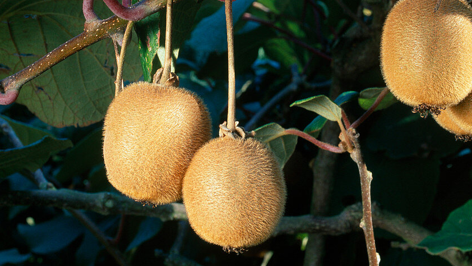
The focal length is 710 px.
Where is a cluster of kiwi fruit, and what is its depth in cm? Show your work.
Position in the image: (192, 165)
Endpoints: (108, 108), (276, 224)
Span in pixels = √((276 - 108)² + (224 - 108)²) = 204 px
Actual span ≈ 11.0 cm
Depth = focal length · actual span / span in pixels = 710 · 11.0 / 204 = 38.3 cm
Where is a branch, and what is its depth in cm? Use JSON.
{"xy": [114, 26], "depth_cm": 41.4}
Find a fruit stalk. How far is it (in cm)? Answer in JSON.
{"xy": [230, 56], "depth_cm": 38.9}
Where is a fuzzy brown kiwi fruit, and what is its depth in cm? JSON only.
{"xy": [431, 50], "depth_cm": 38.1}
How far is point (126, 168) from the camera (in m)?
0.38
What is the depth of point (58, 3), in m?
0.50
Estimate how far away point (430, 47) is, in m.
0.38
